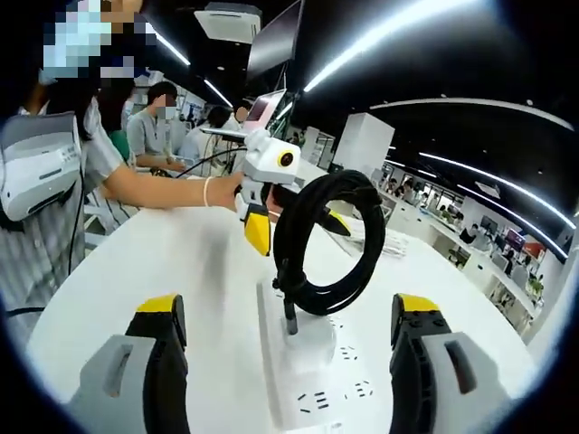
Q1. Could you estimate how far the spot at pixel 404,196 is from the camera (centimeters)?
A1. roughly 368.2 cm

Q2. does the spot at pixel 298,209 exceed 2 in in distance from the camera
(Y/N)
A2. Y

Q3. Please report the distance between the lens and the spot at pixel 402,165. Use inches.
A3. roughly 193.5 in

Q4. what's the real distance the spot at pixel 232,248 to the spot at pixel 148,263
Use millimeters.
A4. roughly 146 mm

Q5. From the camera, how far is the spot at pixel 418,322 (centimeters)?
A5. roughly 6.6 cm

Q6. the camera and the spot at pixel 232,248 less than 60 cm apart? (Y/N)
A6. Y

